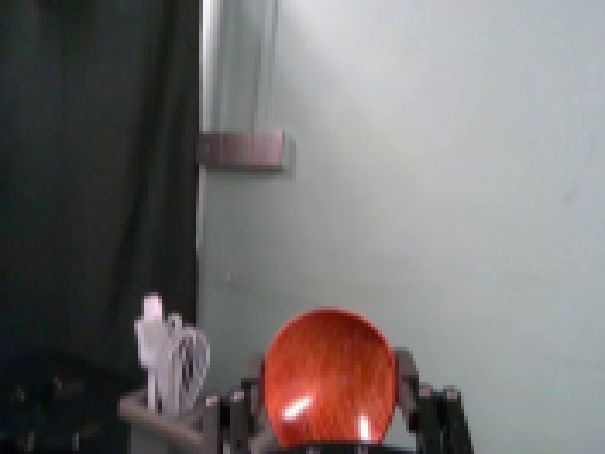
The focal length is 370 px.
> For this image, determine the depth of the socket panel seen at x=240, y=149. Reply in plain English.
It's about 0.932 m away.
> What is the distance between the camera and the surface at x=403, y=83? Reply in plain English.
Around 0.800 m.
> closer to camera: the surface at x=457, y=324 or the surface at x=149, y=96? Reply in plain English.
The nearer one is the surface at x=457, y=324.
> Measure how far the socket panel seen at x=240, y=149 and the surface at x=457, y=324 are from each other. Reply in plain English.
0.639 m or so.
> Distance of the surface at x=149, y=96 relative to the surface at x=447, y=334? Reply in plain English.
Roughly 0.884 m.
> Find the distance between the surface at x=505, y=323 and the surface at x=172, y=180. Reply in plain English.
~0.839 m
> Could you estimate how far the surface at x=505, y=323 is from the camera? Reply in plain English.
About 0.725 m.
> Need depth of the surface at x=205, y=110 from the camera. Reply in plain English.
The surface at x=205, y=110 sits about 1.009 m away.
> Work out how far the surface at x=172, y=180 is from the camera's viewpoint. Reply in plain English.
I'd say 0.974 m.
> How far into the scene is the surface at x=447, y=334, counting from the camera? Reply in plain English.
Depth: 0.773 m.
